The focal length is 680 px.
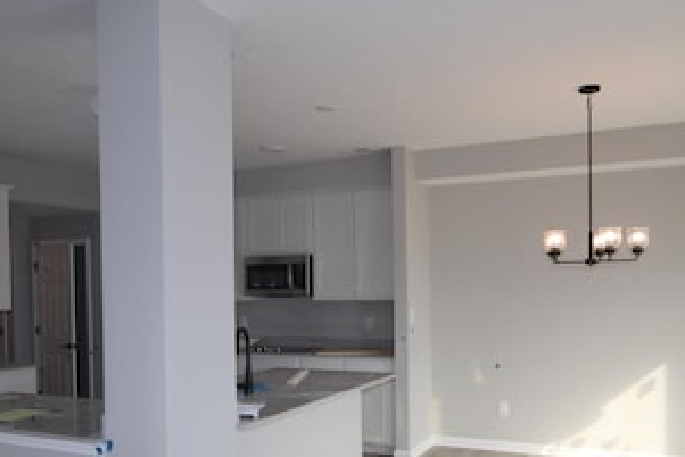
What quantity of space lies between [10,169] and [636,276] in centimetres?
535

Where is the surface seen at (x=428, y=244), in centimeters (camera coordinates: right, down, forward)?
(77, 16, 613)

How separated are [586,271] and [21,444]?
172 inches

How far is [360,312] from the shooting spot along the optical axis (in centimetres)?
651

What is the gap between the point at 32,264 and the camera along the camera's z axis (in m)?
7.40

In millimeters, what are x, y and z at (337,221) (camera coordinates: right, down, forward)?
(-49, -41, 6315)

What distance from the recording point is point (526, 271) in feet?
18.9

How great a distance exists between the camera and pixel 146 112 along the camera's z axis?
8.58 ft

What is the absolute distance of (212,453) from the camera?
2.74 meters

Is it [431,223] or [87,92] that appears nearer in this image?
[87,92]

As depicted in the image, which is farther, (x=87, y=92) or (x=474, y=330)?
(x=474, y=330)

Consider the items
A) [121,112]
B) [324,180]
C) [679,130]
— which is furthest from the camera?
[324,180]

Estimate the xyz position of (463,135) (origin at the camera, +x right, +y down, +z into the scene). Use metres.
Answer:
(0.95, -0.71, 5.49)

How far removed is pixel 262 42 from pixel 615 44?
5.67 ft

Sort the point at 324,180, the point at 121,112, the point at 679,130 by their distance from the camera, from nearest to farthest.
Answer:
the point at 121,112, the point at 679,130, the point at 324,180

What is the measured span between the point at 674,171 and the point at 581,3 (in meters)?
2.88

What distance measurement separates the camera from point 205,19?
2875mm

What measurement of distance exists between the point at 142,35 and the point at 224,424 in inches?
63.1

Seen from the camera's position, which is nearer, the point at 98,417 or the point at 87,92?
the point at 98,417

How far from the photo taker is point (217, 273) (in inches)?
111

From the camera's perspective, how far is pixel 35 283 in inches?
290

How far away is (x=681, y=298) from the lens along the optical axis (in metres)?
5.25

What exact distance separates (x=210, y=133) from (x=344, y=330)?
13.2ft
